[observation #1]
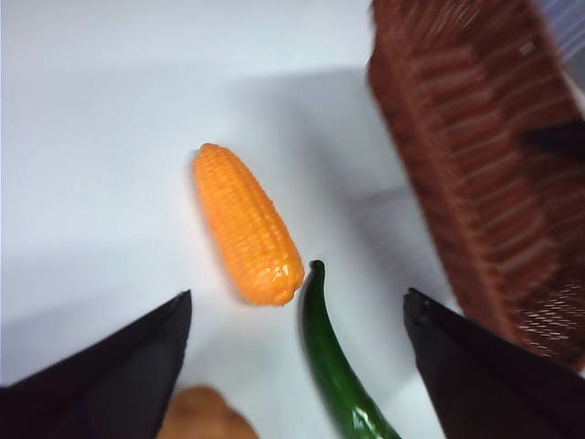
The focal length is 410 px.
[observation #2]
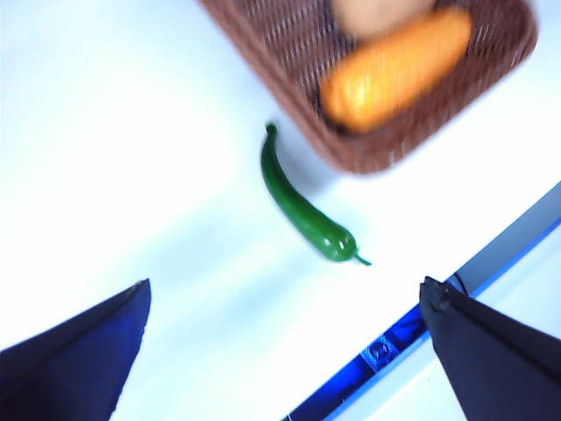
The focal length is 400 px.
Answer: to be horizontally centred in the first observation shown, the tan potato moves right.
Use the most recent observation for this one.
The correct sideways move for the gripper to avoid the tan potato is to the left.
